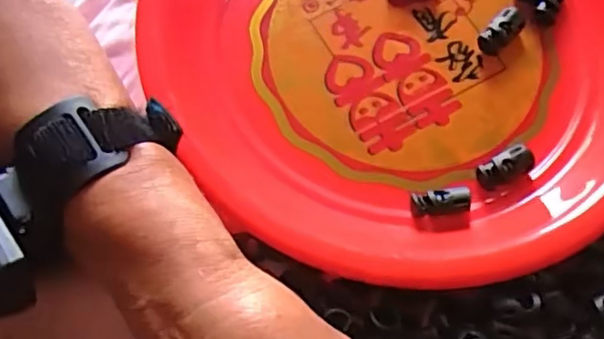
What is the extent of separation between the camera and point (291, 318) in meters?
0.205

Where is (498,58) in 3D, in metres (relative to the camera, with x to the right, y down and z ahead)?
(0.101, -0.057, 0.323)

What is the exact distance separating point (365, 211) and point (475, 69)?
0.095 meters

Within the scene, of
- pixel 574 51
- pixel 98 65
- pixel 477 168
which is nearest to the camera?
pixel 98 65

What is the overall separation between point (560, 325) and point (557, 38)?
155 mm

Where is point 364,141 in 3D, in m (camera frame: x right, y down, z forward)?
(0.031, -0.014, 0.307)

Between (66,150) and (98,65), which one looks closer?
(66,150)

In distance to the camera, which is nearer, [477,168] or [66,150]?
[66,150]

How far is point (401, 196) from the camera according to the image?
0.301 m

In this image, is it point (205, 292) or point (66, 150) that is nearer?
point (205, 292)

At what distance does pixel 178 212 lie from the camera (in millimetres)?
226

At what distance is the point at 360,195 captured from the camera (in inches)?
11.90

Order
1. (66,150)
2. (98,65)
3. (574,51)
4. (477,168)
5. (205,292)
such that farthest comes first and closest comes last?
1. (574,51)
2. (477,168)
3. (98,65)
4. (66,150)
5. (205,292)

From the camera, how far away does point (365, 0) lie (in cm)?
33.5

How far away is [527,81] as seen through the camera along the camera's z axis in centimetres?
32.2

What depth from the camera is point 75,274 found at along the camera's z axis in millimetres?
263

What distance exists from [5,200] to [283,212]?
11.5 cm

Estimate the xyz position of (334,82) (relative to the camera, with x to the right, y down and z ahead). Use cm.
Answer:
(1.6, -4.4, 31.5)

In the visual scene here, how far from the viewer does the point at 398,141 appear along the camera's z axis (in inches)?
12.11

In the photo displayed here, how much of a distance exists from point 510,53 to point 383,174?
0.095 m

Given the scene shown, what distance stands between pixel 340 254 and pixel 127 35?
159mm

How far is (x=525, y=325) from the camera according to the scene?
26.8 centimetres

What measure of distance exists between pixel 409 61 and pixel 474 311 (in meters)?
0.128
